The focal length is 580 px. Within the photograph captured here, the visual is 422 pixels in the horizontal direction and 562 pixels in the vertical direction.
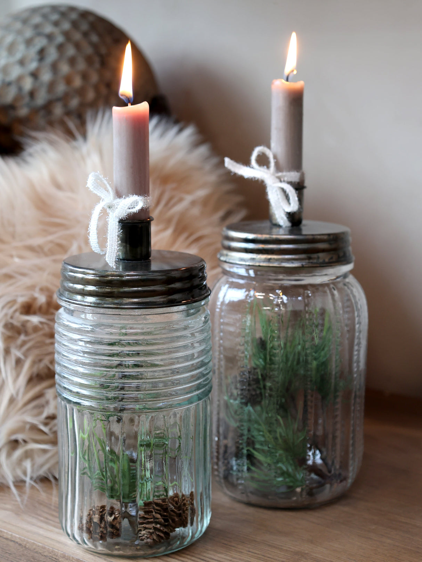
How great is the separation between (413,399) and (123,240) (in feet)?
1.65

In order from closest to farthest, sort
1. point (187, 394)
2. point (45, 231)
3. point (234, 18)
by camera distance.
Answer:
point (187, 394) < point (45, 231) < point (234, 18)

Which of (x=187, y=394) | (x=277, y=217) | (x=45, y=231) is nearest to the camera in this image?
(x=187, y=394)

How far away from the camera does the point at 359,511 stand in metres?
0.53

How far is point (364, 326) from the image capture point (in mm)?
577

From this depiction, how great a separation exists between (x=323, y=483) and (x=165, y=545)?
16cm

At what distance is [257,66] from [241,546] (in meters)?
0.63

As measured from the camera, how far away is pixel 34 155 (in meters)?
0.75

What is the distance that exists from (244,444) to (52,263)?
0.91ft

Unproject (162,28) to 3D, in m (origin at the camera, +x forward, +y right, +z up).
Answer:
(0.90, -0.07, 0.39)

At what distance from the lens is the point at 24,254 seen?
24.5 inches

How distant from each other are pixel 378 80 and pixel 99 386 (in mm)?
541

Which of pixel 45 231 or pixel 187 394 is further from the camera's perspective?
pixel 45 231

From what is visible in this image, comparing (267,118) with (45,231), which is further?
(267,118)

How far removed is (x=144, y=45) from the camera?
0.92 m

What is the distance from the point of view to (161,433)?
0.45m

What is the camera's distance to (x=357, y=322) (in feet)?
1.84

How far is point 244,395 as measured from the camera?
21.3 inches

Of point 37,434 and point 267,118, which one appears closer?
point 37,434

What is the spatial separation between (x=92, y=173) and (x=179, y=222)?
265mm

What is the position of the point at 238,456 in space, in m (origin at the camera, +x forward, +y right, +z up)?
(0.54, 0.03, -0.16)

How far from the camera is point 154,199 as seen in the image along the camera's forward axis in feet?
2.31

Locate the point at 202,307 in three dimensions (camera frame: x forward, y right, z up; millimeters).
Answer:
(472, -7, -21)
